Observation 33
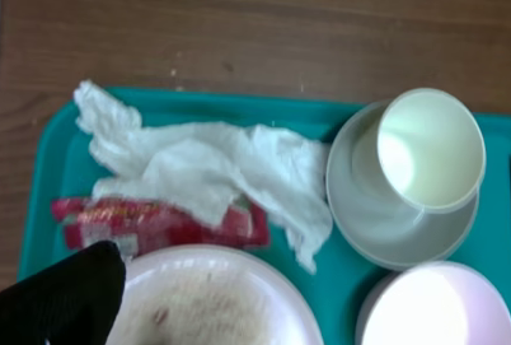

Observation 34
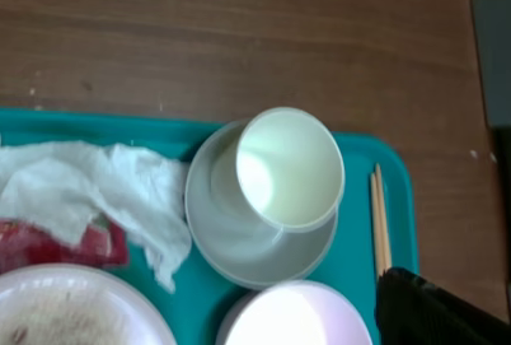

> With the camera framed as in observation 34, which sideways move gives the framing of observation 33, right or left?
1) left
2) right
1
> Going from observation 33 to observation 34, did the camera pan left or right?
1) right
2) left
1
